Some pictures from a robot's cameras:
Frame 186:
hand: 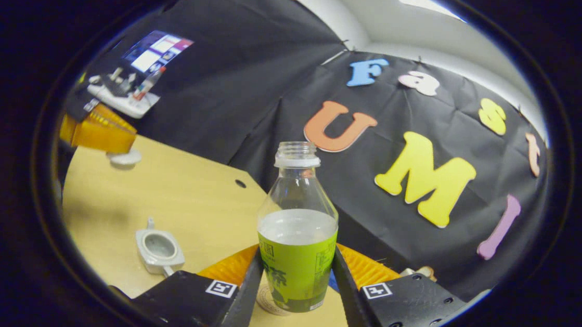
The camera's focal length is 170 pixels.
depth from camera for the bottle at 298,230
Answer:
about 9.8 cm
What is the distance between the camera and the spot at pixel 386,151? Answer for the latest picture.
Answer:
about 63.2 cm
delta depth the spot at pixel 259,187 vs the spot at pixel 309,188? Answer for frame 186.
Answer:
about 75.0 cm
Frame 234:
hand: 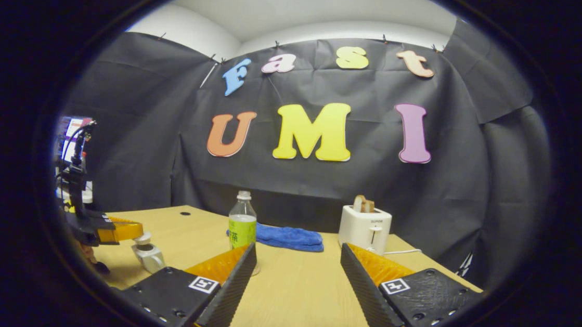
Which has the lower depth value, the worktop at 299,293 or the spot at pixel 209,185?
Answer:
the worktop at 299,293
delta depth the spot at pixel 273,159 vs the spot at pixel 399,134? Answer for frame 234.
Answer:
about 21.9 cm
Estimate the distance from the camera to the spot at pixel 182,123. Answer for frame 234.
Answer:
about 111.6 cm
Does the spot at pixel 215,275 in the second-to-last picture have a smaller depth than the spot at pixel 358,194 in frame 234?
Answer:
yes
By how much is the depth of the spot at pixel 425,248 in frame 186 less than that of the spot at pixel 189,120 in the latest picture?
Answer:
78.3 cm
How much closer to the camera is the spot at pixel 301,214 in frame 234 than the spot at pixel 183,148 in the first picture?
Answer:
20.0 cm
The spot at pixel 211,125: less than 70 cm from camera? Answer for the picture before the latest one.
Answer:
no
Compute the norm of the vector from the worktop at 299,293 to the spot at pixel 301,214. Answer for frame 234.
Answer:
about 46.5 cm
